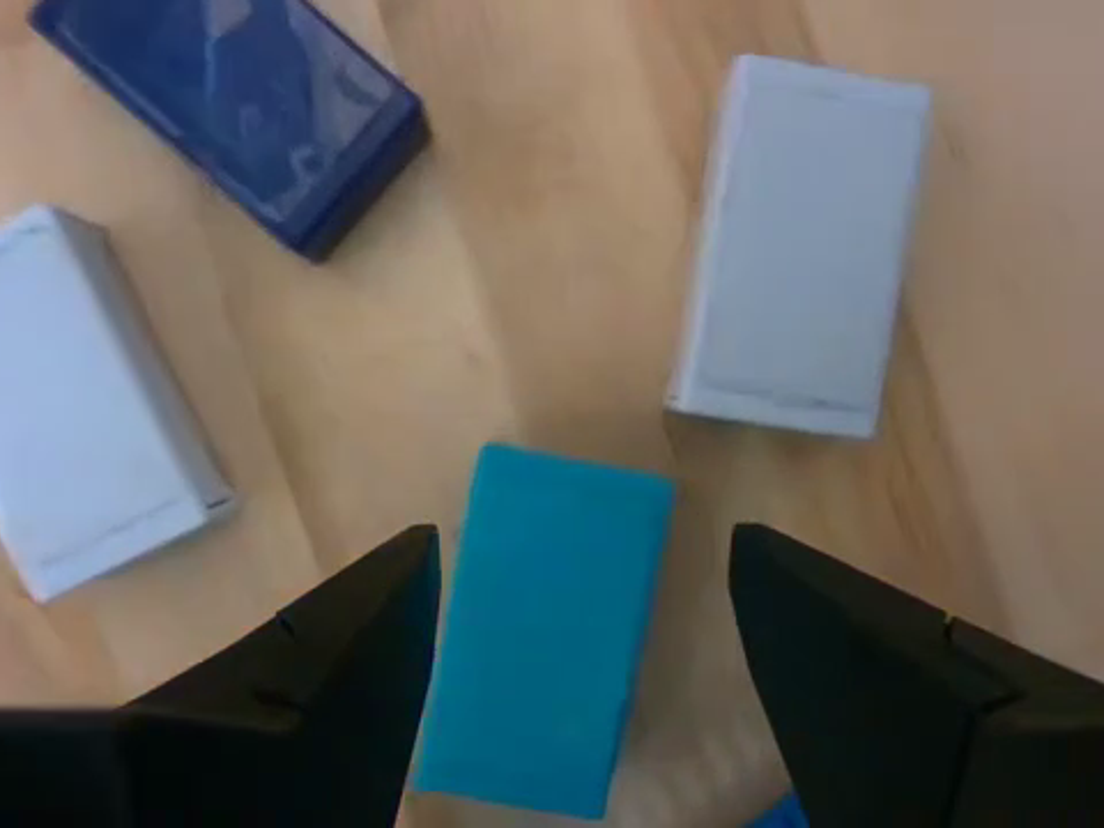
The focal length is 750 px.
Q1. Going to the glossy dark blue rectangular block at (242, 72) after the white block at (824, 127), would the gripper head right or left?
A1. Left

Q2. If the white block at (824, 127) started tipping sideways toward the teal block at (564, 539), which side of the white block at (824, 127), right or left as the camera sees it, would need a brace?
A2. Left

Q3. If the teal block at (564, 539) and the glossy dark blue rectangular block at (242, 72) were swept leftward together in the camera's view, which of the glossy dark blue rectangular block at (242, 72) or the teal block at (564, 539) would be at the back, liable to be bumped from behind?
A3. The teal block

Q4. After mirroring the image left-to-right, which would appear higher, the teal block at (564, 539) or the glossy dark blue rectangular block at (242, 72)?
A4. The glossy dark blue rectangular block

